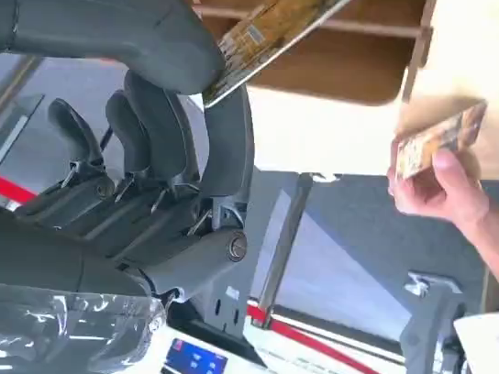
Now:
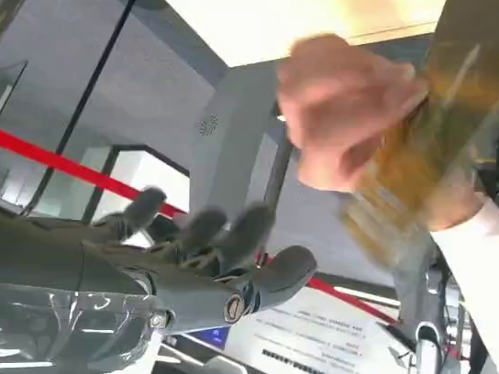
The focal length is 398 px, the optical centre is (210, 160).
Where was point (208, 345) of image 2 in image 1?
out of view
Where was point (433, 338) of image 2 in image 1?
out of view
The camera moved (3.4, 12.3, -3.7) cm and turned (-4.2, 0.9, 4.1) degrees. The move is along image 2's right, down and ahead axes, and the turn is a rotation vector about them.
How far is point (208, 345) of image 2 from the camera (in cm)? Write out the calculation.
Same point in image 1: out of view, so can't triangulate
Depth ≈ 859.1 cm
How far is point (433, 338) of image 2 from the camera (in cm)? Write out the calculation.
Same point in image 1: out of view, so can't triangulate
Depth ≈ 175.4 cm
